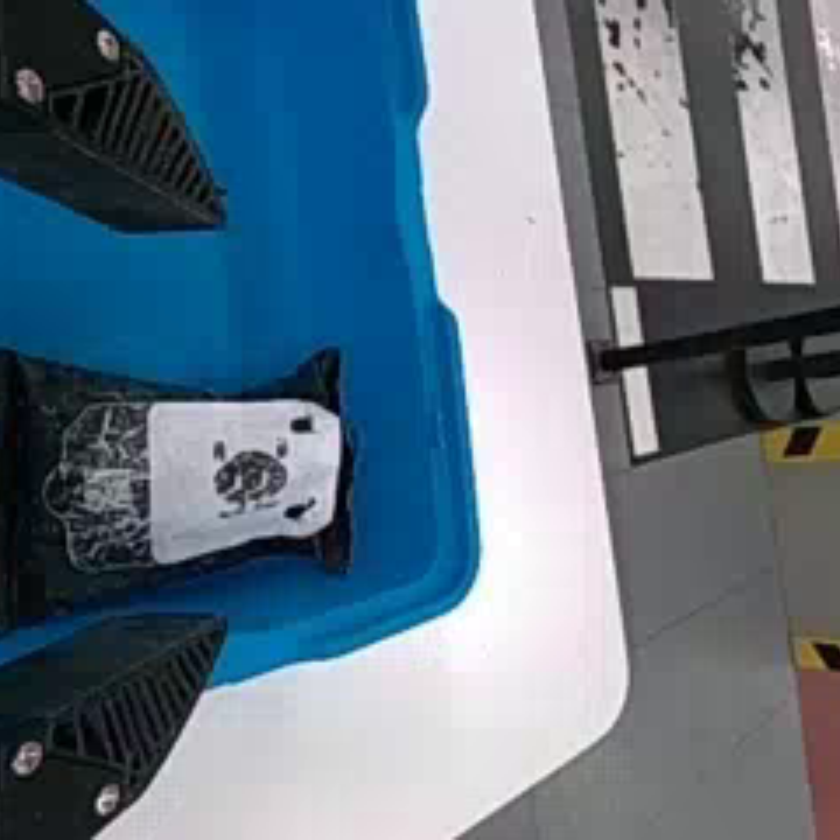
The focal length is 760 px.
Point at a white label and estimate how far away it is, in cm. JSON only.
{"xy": [246, 456], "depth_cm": 26.1}
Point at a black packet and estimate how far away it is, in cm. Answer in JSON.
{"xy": [68, 551], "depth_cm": 24.2}
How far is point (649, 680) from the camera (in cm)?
176.2
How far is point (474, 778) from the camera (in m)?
0.395
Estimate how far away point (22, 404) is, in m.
0.238
